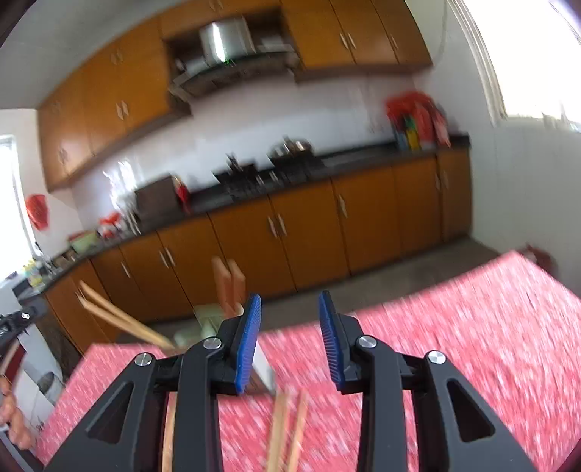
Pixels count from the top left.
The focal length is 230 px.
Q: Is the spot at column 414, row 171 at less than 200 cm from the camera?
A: yes
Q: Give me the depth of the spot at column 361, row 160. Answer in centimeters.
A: 157 cm
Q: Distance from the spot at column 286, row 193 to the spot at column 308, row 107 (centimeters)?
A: 90 cm
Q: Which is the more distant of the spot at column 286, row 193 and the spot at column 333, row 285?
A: the spot at column 333, row 285
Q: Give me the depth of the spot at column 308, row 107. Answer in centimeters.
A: 171 cm
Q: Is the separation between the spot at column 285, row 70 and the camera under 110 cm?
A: no
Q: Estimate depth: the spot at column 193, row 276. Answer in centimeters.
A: 147 cm
